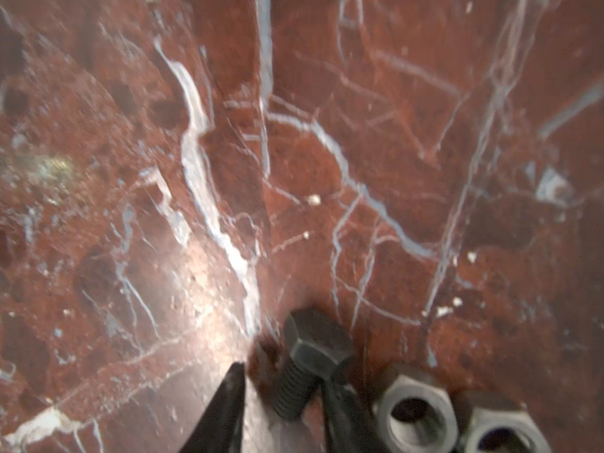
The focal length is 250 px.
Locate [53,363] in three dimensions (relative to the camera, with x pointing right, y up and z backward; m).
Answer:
(-0.117, -0.060, -0.109)

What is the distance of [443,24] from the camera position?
98 millimetres

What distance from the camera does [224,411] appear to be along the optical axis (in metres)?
0.07

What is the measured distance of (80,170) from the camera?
0.362 feet

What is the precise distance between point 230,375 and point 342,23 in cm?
12.7

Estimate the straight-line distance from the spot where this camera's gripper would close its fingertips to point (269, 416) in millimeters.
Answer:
21

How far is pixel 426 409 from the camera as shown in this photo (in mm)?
92

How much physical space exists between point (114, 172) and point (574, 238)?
178mm

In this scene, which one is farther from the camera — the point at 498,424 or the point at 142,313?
the point at 142,313

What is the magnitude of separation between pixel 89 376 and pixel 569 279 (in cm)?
19.2

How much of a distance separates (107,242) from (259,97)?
90 mm

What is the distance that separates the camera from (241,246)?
103 mm

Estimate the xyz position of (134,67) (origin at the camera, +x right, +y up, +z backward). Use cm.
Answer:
(-7.6, 6.7, -10.9)

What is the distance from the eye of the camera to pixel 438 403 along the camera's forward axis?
8.4 cm

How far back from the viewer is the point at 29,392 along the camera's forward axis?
0.11 metres

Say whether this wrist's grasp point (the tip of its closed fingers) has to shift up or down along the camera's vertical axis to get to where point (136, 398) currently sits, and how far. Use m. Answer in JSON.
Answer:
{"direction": "down", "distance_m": 0.019}

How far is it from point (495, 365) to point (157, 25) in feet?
0.60

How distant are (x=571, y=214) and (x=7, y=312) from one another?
0.24 meters

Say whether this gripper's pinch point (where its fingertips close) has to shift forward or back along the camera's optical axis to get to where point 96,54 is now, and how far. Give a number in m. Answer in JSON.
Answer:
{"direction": "forward", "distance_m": 0.018}

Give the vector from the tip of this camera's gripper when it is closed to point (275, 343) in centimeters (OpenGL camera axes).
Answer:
(-0.1, 0.8, -0.7)

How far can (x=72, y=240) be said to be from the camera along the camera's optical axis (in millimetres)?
110

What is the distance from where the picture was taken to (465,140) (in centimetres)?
9.7

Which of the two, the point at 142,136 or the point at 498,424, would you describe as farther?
the point at 142,136

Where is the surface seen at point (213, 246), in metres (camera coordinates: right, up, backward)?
(-0.037, -0.008, -0.104)
